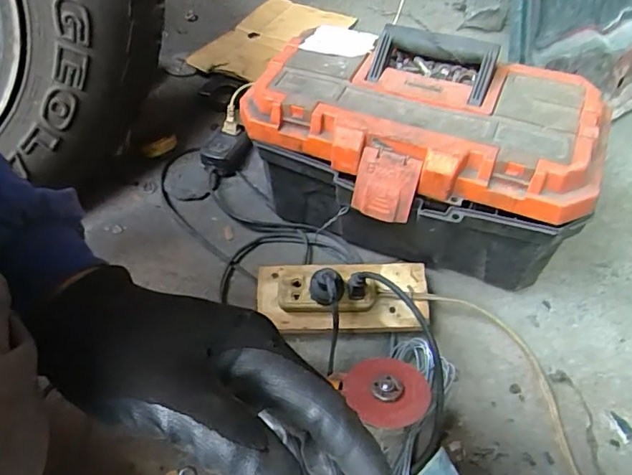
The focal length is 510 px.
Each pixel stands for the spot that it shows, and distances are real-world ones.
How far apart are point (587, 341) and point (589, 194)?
0.199 m

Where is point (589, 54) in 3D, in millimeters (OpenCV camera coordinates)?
(395, -264, 743)

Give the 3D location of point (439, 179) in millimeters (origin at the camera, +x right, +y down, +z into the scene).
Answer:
(122, -57, 508)

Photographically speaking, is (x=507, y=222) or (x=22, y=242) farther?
(x=507, y=222)

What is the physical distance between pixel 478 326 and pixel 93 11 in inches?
21.88

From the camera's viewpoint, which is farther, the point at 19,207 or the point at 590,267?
the point at 590,267

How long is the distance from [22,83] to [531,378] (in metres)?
0.646

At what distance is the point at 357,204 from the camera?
54.9cm

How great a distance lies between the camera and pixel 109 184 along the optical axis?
0.781m

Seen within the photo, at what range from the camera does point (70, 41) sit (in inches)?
21.89

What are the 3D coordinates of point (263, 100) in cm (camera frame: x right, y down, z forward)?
(-5.9, -15.2, 57.2)

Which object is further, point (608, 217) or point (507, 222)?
point (608, 217)

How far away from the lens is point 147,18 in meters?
0.611

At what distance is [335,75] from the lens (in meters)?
0.583

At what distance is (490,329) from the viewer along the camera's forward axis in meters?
0.605

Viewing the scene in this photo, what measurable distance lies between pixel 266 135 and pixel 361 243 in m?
0.197

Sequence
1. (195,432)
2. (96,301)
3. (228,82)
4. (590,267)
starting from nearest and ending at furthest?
1. (195,432)
2. (96,301)
3. (590,267)
4. (228,82)

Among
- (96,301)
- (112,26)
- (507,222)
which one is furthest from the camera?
(112,26)

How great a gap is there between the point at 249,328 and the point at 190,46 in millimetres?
908

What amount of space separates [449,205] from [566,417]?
10.04 inches

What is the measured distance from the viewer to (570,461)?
51.2 cm

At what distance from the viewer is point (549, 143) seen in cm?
50.7

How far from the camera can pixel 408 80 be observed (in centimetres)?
57.5
